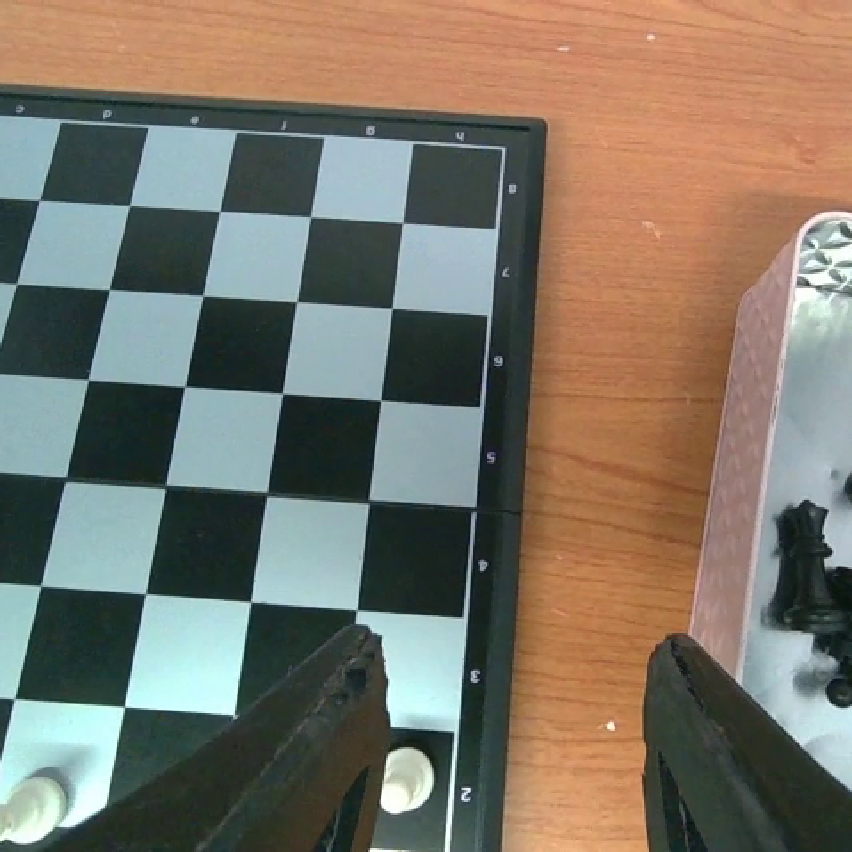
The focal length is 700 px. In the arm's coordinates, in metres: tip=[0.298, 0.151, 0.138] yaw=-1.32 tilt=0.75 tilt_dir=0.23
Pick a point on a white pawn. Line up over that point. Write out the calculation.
White pawn: pixel (411, 778)
Spot straight below the gripper: (522, 635)
Gap right in the picture ≈ -0.030 m
Gap up in the picture ≈ -0.038 m
Picture right, in the arm's axes = (cos(yaw), sin(yaw)) = (cos(-1.32), sin(-1.32)) = (0.248, -0.969)
Picture up, in the arm's axes = (-sin(yaw), cos(yaw)) = (0.969, 0.248)
Move = gap right × picture right + gap up × picture up = -0.030 × (0.248, -0.969) + (-0.038) × (0.969, 0.248) = (-0.044, 0.020) m
New position = tip + move = (0.298, 0.151) + (-0.044, 0.020) = (0.254, 0.171) m
Length of the move = √((-0.044)² + 0.020²) = 0.048 m
Lined up before moving (within 0.02 m)? 0.048 ≥ 0.02, so no
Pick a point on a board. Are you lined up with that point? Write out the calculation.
Board: pixel (241, 321)
Spot straight below the gripper: (522, 635)
Gap right in the picture ≈ -0.091 m
Gap up in the picture ≈ 0.100 m
Picture right, in the arm's axes = (cos(yaw), sin(yaw)) = (cos(-1.32), sin(-1.32)) = (0.248, -0.969)
Picture up, in the arm's axes = (-sin(yaw), cos(yaw)) = (0.969, 0.248)
Move = gap right × picture right + gap up × picture up = -0.091 × (0.248, -0.969) + 0.100 × (0.969, 0.248) = (0.074, 0.113) m
New position = tip + move = (0.298, 0.151) + (0.074, 0.113) = (0.372, 0.264) m
Length of the move = √(0.074² + 0.113²) = 0.135 m
Lined up (within 0.02 m)? 0.135 ≥ 0.02, so no
